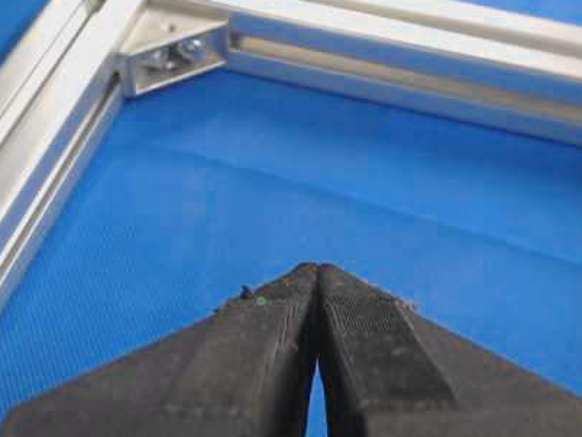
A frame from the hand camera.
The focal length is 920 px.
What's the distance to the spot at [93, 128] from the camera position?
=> I'd estimate 12.2 in.
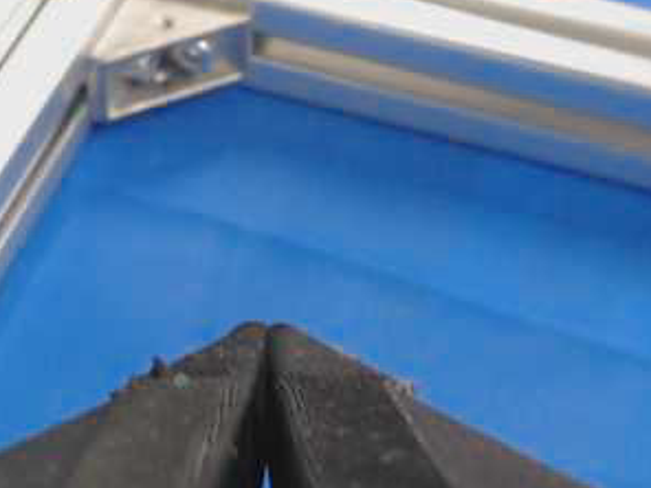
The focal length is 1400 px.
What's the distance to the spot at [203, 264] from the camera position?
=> I'd estimate 12.0 in.
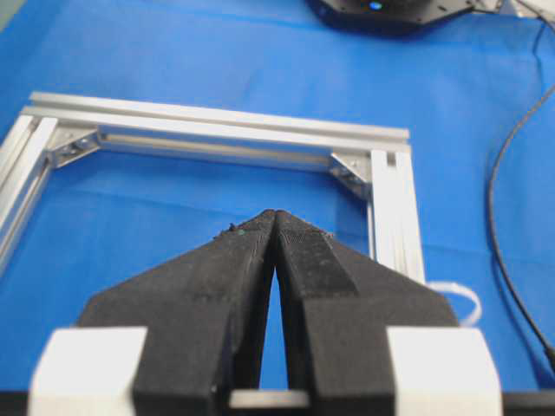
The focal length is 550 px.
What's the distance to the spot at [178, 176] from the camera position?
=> I'd estimate 16.7 in.
